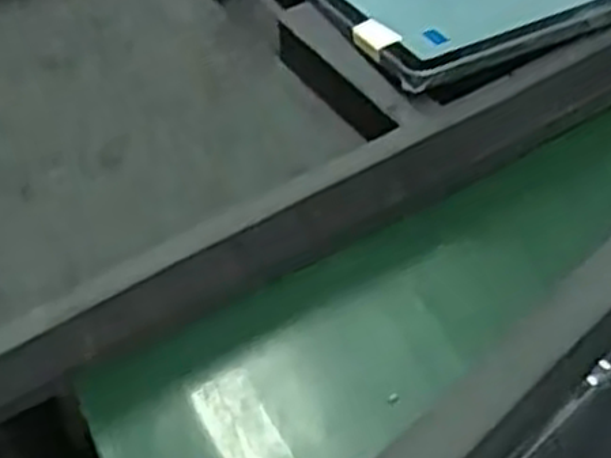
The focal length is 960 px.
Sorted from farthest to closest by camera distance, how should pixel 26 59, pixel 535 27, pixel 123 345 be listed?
pixel 26 59 → pixel 535 27 → pixel 123 345

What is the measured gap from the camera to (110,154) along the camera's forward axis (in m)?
0.427

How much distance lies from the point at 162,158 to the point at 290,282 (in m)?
0.091

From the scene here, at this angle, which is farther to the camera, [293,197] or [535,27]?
[535,27]

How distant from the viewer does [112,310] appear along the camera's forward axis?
34.2 cm

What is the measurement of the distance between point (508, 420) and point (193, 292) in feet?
0.417

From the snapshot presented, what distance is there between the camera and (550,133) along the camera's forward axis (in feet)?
1.380

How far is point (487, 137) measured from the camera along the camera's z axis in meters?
0.397

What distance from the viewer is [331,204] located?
1.217ft

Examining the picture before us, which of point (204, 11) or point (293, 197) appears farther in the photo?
point (204, 11)

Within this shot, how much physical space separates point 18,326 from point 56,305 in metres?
0.015

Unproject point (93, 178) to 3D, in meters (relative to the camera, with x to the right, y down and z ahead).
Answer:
(-0.094, -0.022, 0.419)

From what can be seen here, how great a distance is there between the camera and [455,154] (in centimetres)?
39.3

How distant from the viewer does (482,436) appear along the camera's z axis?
28.6 centimetres

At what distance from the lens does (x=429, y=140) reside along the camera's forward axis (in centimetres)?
38.2

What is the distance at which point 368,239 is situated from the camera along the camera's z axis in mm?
389

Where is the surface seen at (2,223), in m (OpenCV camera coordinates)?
(-0.129, -0.002, 0.402)

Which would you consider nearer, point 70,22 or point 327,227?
point 327,227

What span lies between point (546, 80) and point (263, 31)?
0.164m

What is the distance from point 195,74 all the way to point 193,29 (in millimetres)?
40

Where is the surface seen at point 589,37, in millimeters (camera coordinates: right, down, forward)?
(121, -82, 410)

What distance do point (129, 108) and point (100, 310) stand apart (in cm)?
13.8

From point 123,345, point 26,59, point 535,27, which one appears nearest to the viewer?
point 123,345
